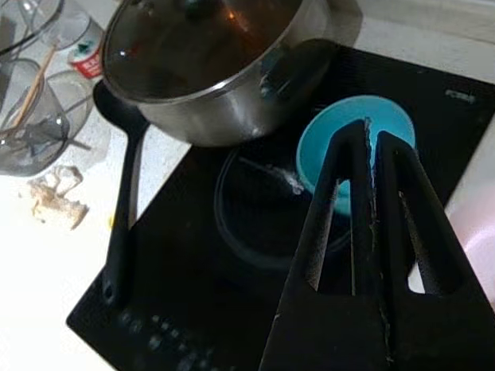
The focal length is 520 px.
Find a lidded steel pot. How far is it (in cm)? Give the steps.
Location: (212, 37)
Edges: (102, 74), (328, 11)
Size in the image = √((328 − 102)² + (74 − 11)²) = 235 px
Physical size ≈ 23.9 cm
Distance from the camera = focal length × physical size ÷ size in the image = 520 × 23.9 ÷ 235 = 52.9 cm
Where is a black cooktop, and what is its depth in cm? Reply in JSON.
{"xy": [283, 244], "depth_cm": 50.9}
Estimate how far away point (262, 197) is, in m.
0.536
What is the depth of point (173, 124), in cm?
50.3
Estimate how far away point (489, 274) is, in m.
0.423
